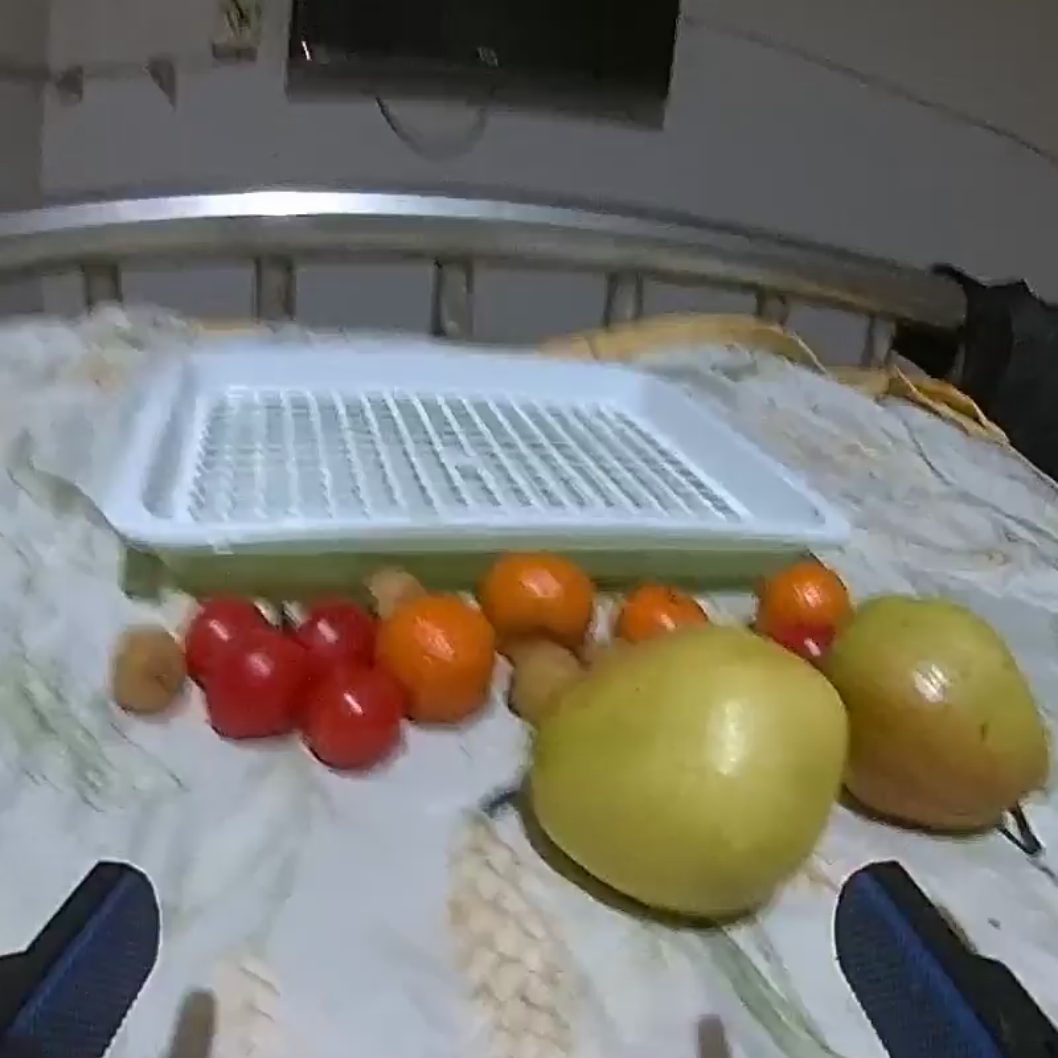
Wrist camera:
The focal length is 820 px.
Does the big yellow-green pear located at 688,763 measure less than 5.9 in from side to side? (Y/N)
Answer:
Y.
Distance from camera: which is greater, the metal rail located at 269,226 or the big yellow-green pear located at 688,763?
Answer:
The metal rail is deeper.
